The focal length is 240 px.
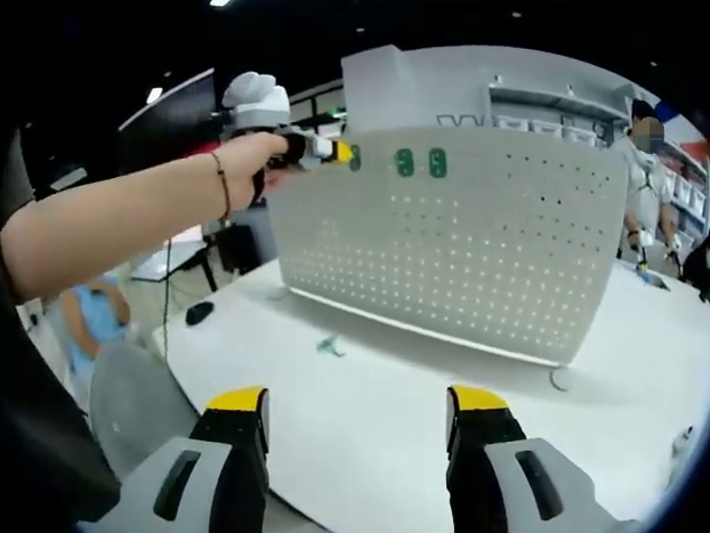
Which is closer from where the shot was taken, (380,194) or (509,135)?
(509,135)

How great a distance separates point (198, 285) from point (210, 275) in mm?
2053

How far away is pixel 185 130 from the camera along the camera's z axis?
0.584 m

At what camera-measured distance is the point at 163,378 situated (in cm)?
35.8

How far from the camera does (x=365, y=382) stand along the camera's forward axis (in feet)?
1.181

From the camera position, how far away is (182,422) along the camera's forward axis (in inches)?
10.67

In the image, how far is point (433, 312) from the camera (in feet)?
1.390

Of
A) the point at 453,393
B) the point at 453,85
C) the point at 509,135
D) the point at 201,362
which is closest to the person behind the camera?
the point at 453,393

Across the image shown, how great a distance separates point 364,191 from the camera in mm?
405

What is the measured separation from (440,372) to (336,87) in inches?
162.77

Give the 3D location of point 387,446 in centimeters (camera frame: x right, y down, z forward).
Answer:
(4.2, 23.6, 25.1)

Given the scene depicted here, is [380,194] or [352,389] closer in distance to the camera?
[352,389]

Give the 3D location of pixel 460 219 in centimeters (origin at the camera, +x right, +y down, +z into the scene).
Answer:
(15.6, -7.1, 33.0)

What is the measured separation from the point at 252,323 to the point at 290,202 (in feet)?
0.977

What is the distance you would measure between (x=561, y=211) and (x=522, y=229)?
0.223ft

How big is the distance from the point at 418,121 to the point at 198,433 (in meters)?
2.946

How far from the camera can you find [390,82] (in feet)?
7.214

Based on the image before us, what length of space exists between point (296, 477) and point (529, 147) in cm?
52.3

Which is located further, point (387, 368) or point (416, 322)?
point (416, 322)

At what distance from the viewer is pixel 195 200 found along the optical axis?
0.158 metres

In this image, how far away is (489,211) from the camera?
0.300 metres

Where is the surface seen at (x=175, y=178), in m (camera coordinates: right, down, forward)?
(-0.138, -0.069, 0.139)

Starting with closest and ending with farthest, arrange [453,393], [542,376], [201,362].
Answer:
[453,393] < [542,376] < [201,362]
